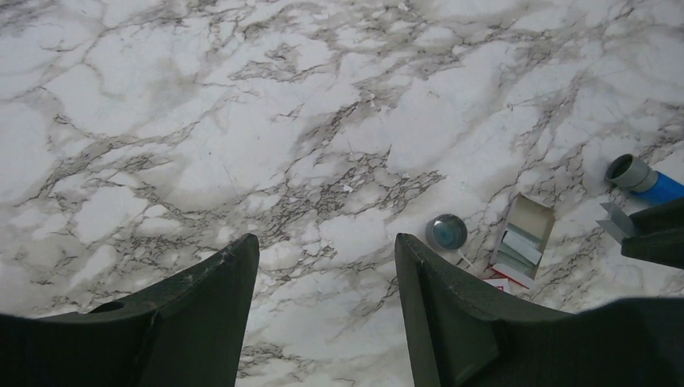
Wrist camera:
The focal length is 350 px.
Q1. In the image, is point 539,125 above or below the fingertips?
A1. Above

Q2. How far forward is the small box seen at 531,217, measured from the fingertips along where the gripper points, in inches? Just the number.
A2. 4.3

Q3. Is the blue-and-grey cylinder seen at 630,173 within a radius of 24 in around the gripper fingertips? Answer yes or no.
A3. Yes

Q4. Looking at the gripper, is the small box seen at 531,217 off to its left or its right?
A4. right

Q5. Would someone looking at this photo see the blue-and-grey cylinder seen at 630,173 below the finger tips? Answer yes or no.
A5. No

